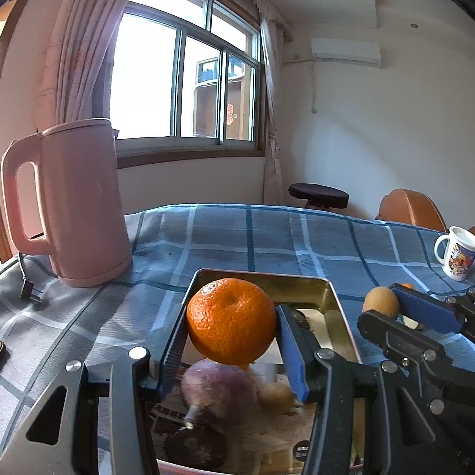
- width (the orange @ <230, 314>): 4.3 centimeters.
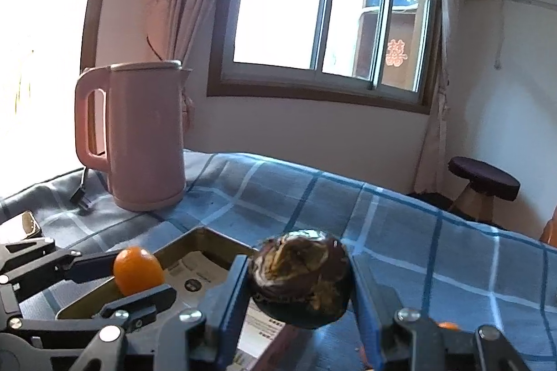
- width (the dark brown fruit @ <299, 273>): 4.0 centimeters.
